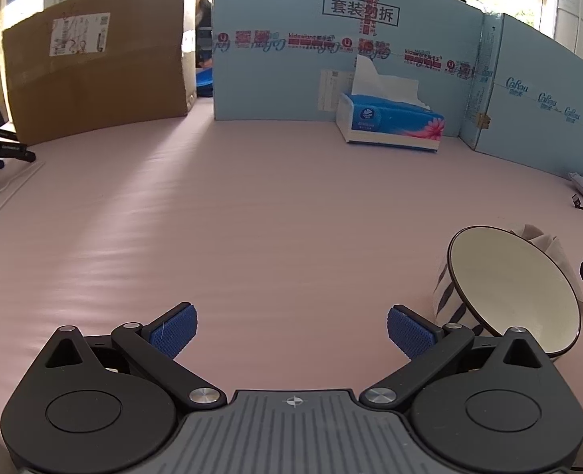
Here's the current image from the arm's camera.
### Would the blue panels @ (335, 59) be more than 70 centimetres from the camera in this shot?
No.

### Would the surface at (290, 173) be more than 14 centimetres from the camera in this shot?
Yes.

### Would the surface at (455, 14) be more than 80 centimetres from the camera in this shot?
No.

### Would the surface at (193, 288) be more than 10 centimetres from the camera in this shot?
Yes.

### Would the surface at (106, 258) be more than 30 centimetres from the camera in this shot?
No.

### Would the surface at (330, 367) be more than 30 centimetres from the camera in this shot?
No.

